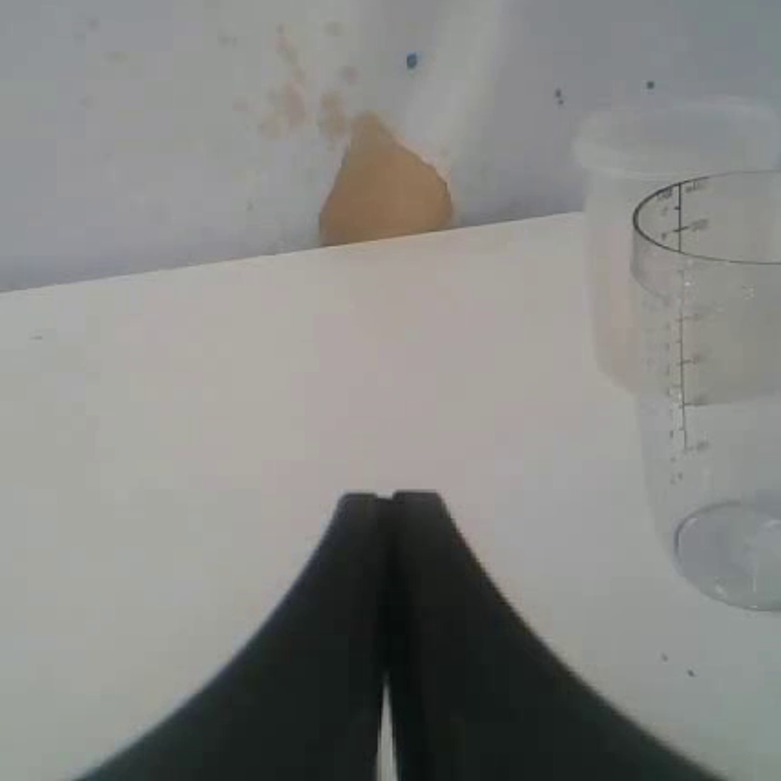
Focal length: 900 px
Compute the distance between the fingertips and the measuring cup near (x=761, y=380). Report lengths in mm.
208 millimeters
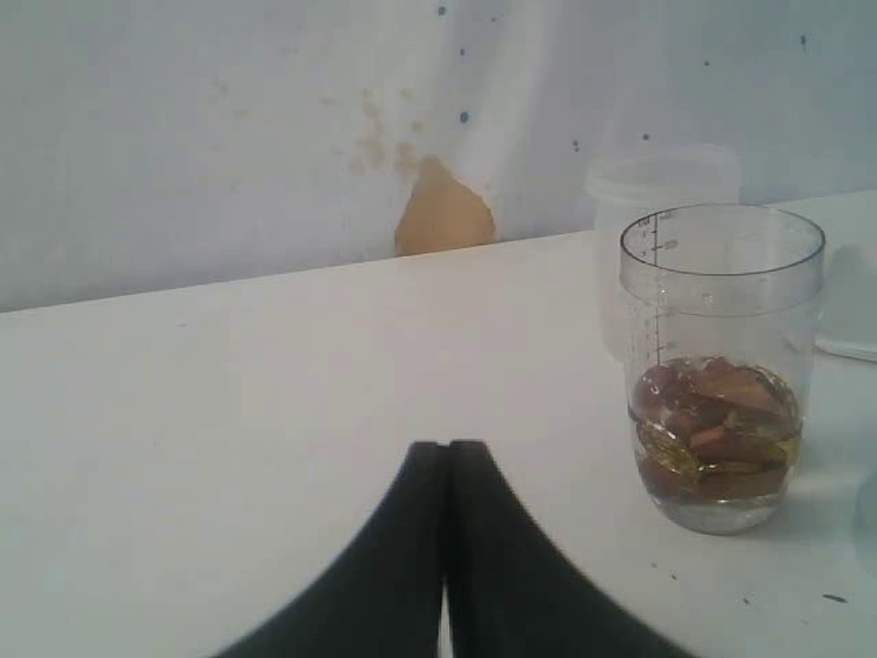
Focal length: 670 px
Compute the distance between the fingertips and the measuring cup near (x=722, y=363). Report lengths in mm.
210 millimeters
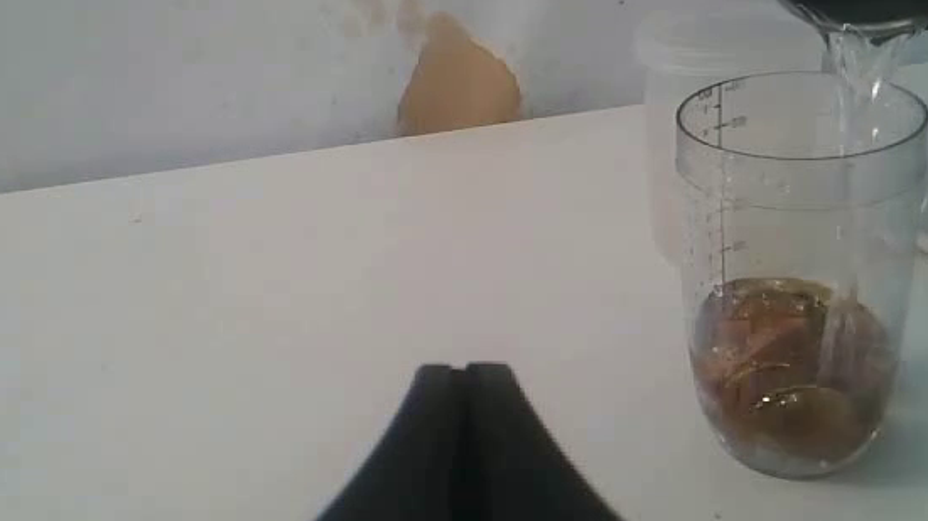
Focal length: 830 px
Compute the distance between the fingertips and the frosted plastic cup near (x=694, y=58). Report lengths in mm.
335 millimeters
